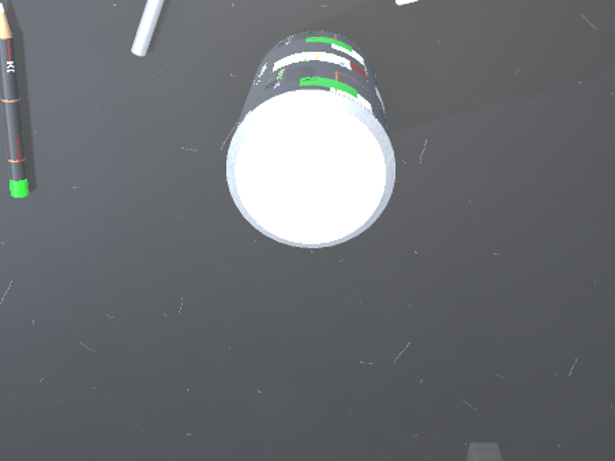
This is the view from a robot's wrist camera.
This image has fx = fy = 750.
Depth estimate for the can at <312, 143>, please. 0.283m
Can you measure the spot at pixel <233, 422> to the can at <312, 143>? 0.270m
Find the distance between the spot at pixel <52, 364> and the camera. 0.481m
